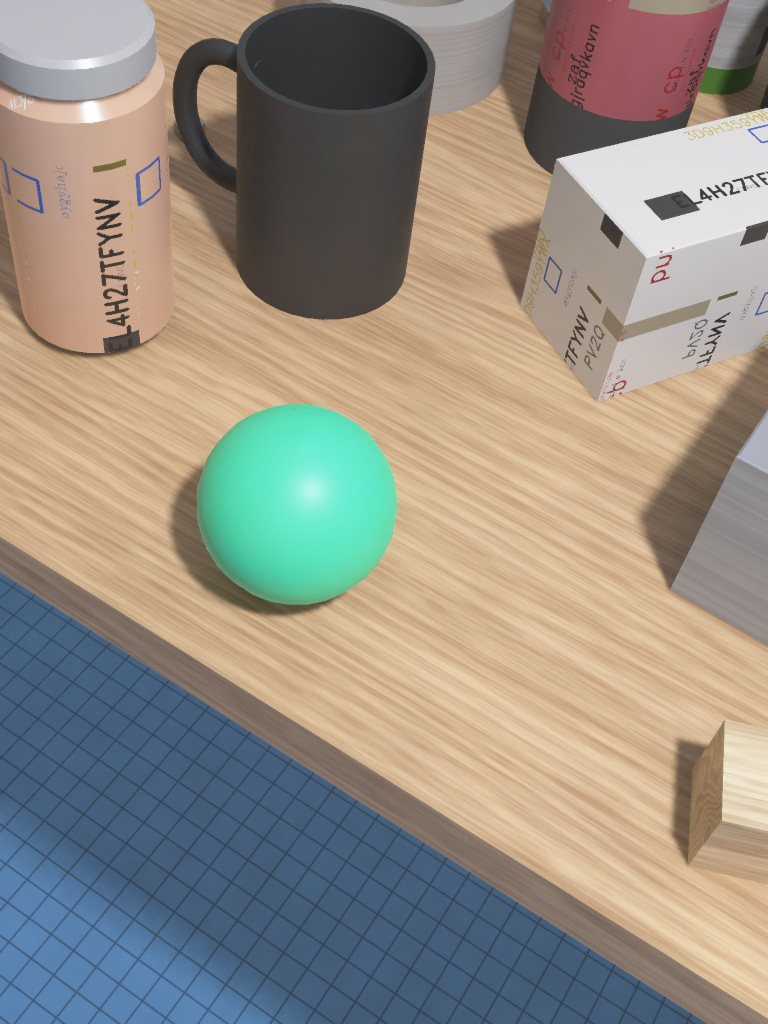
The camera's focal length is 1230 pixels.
Operator: what is the distance from camera to the mug seen at (317, 161) minus the distance to the ball seen at (296, 504)
Robot: 7.6 centimetres
Operator: For this image, determine the depth of pixel (747, 540).
Robot: 40.5 centimetres
Operator: Compute the depth of the jar seen at (86, 170) in camera coordinates.
Robot: 41.4 centimetres
Operator: depth of pixel (335, 447)
Robot: 38.4 centimetres
Operator: What depth does the camera see pixel (184, 285) at?
Robot: 51.8 centimetres
Operator: What is the depth value of pixel (541, 486)?
Robot: 46.9 centimetres
